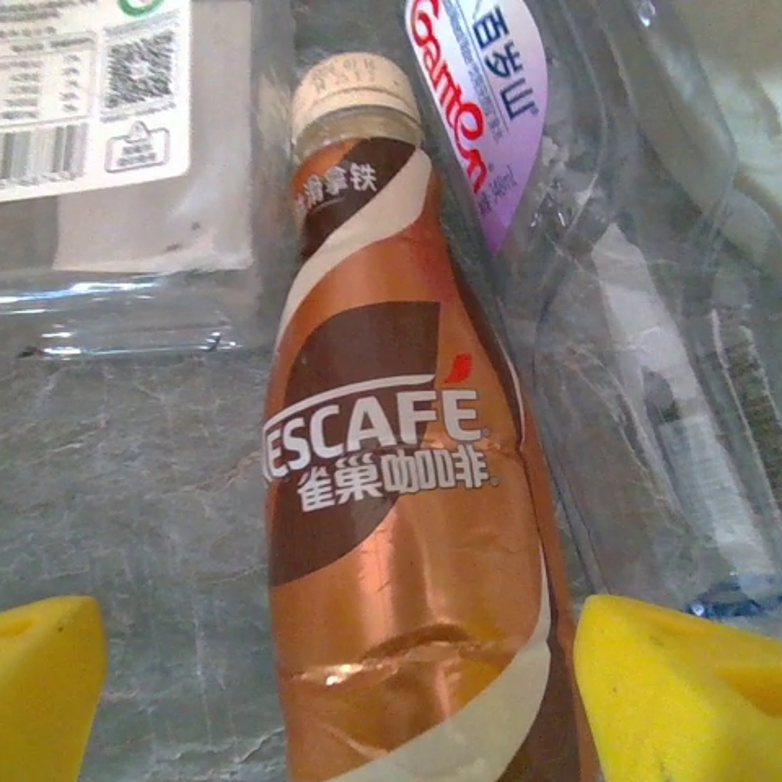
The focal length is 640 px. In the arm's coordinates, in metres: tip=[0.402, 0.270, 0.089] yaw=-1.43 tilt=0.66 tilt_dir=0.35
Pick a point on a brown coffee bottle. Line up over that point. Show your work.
Brown coffee bottle: at (404, 489)
Where the gripper would land: (350, 613)
Offset right in the image ~ 0.010 m
Offset up in the image ~ 0.020 m
Image right, in the arm's axes = (cos(yaw), sin(yaw)) = (cos(-1.43), sin(-1.43)) = (0.140, -0.990)
Image up, in the arm's axes = (-sin(yaw), cos(yaw)) = (0.990, 0.140)
Move = offset right * image right + offset up * image up = 0.010 * (0.140, -0.990) + 0.020 * (0.990, 0.140) = (0.021, -0.007) m
New position = tip + move = (0.402, 0.270) + (0.021, -0.007) = (0.423, 0.263) m
Length of the move = sqrt(0.021**2 + (-0.007)**2) = 0.022 m
Lined up before the move (within 0.02 m)? 0.022 >= 0.02, so no
